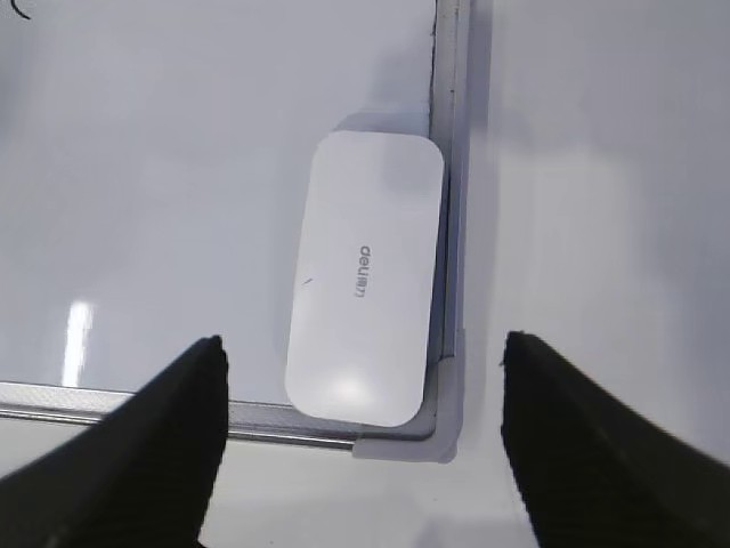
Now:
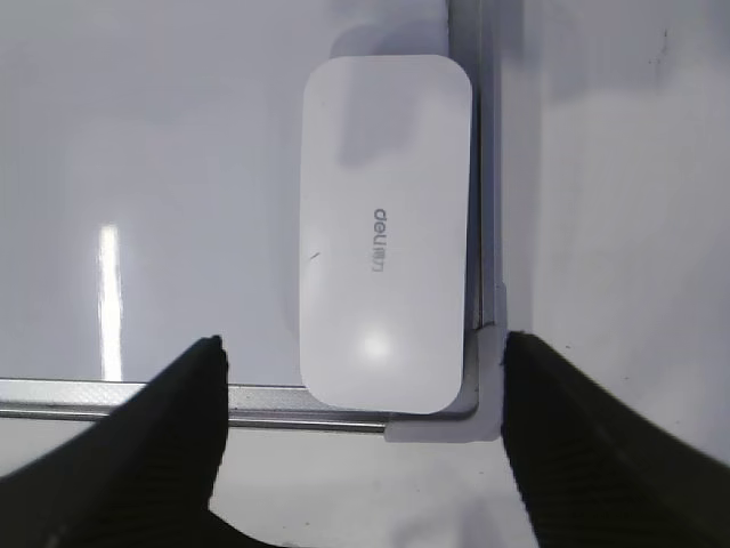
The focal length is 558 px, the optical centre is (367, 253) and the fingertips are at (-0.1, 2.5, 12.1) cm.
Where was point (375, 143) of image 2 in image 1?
[364, 195]
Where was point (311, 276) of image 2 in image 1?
[303, 299]
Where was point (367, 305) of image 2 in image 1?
[348, 326]
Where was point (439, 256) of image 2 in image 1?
[411, 288]
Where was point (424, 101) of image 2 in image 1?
[406, 166]
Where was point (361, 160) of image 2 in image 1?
[352, 207]
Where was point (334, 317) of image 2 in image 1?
[319, 335]
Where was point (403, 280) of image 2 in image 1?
[380, 306]
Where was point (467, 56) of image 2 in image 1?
[442, 141]
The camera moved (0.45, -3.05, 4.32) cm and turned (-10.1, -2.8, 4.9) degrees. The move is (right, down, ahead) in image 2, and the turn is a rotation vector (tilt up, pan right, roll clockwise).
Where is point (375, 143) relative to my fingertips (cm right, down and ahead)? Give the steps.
In image 1: (364, 195)
Lens distortion: small
With the camera's turn undone = (364, 195) rotated by (10.1, 2.8, -4.9) degrees = (382, 92)
Disparity in y = 92 - 143 = -51 px
Pixels from centre = 92 - 253 = -161 px
Depth = (focal length * move down - pixels from centre * move ahead) / disparity = (558 * (-3.05) - (-161) * 4.32) / (-51) = (-1701.9 - (-695.52)) / (-51) = -1006.38 / (-51) = 19.7 cm
Right of the camera = (x - centre x) * depth / focal length = (375 - 367) * 19.7 / 558 = 0.3 cm
Down from the camera = (y - centre y) * depth / focal length = (143 - 253) * 19.7 / 558 = -3.9 cm
From the fingertips = (right, down, depth) - fingertips = (0.3, -3.9, 19.7) - (-0.1, 2.5, 12.1) = (0.4, -6.4, 7.6) cm
Would the fingertips close on that exact spot? no
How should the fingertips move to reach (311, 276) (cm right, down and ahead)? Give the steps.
In image 1: (303, 299)
Lens distortion: small
With the camera's turn undone = (303, 299) rotated by (10.1, 2.8, -4.9) degrees = (330, 205)
Disparity in y = 205 - 276 = -71 px
Pixels from centre = 205 - 253 = -48 px
Depth = (focal length * move down - pixels from centre * move ahead) / disparity = (558 * (-3.05) - (-48) * 4.32) / (-71) = (-1701.9 - (-207.36)) / (-71) = -1494.54 / (-71) = 21.0 cm
Right of the camera = (x - centre x) * depth / focal length = (311 - 367) * 21.0 / 558 = -2.1 cm
Down from the camera = (y - centre y) * depth / focal length = (276 - 253) * 21.0 / 558 = 0.9 cm
From the fingertips = (right, down, depth) - fingertips = (-2.1, 0.9, 21.0) - (-0.1, 2.5, 12.1) = (-2.0, -1.6, 8.9) cm
Would the fingertips close on that exact spot? no
